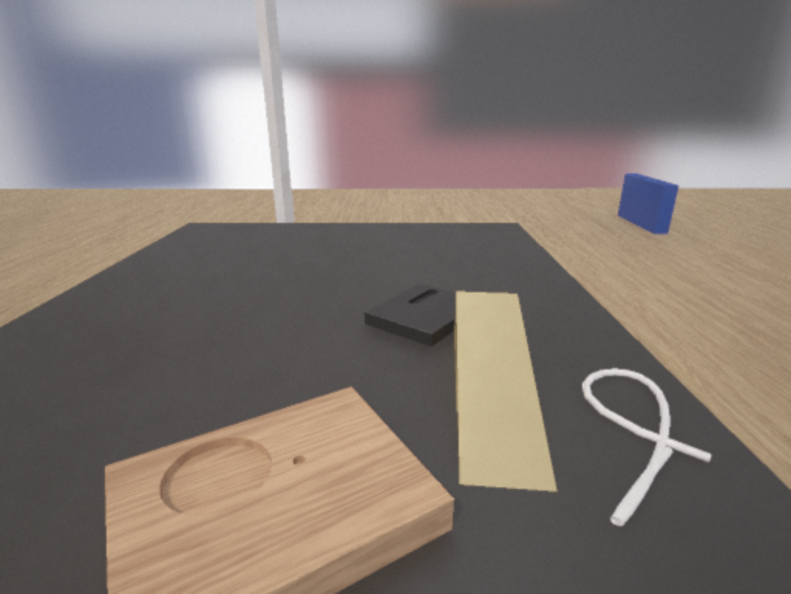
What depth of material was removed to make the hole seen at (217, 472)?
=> 6 millimetres
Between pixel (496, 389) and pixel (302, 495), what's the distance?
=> 144 millimetres
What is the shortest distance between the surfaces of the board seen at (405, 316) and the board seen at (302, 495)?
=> 107 millimetres
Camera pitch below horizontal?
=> 22°
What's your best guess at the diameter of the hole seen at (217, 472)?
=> 52 millimetres
